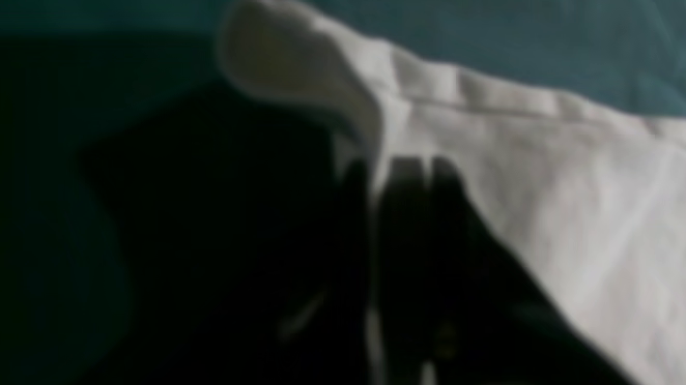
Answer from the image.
10cm — is pixel 235,48 closer than that to the camera?
Nope
Is it pixel 3,245 or pixel 654,36 that's farther from the camera?
Pixel 654,36
Let me know the depth of pixel 595,300.
About 15.5cm
Depth comparison between pixel 313,124 and pixel 39,229: which is farther?
Pixel 313,124
What depth does the camera see pixel 462,142 at?
About 13.8cm
